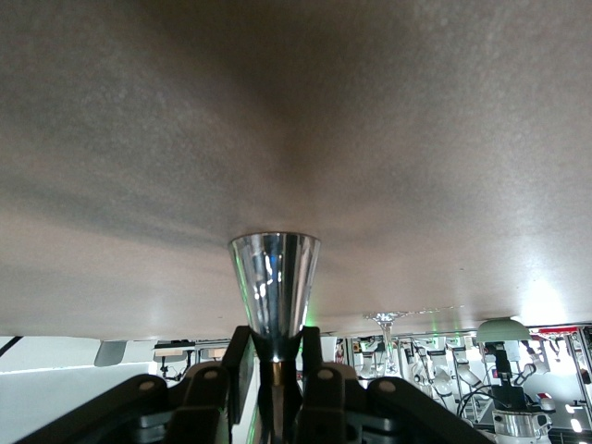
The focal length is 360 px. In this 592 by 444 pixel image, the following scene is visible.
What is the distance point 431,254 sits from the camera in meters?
0.190

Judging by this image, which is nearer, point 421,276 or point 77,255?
point 77,255

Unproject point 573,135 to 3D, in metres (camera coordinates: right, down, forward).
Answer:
(0.064, -0.021, 0.083)

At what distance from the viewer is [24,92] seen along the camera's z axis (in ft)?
0.198

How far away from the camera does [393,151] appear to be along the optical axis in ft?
0.281

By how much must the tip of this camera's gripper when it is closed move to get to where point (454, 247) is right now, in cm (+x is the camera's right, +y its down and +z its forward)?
(8.9, -5.1, 1.6)

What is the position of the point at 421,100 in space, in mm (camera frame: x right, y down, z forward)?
(23, -24, 68)

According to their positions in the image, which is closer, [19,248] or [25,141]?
[25,141]

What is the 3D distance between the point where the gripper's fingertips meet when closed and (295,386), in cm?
2.2

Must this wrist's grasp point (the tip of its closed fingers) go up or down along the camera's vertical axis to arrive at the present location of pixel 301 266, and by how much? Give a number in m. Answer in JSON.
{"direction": "up", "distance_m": 0.046}

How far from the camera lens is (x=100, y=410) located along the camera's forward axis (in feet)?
0.322

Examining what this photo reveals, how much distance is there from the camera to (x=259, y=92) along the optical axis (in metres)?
0.064

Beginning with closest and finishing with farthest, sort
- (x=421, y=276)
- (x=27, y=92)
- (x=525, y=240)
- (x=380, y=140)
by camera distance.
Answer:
(x=27, y=92)
(x=380, y=140)
(x=525, y=240)
(x=421, y=276)

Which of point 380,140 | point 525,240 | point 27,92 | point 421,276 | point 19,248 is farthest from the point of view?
point 421,276

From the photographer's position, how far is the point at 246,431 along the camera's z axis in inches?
7.83

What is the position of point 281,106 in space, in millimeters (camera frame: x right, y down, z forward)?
(-3, -23, 68)

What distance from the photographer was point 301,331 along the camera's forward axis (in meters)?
0.154

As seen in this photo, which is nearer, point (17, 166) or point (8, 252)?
point (17, 166)

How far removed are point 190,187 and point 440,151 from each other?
0.065 metres

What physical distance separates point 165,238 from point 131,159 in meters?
0.062

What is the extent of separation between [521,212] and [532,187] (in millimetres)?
26

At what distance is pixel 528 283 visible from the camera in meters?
0.318

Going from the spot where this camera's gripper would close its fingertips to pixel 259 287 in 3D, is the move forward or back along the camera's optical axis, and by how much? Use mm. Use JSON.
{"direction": "back", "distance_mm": 19}

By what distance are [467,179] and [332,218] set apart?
46 millimetres

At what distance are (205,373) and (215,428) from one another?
0.034 meters

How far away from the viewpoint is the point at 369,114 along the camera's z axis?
71mm

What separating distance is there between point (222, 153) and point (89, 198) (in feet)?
0.154
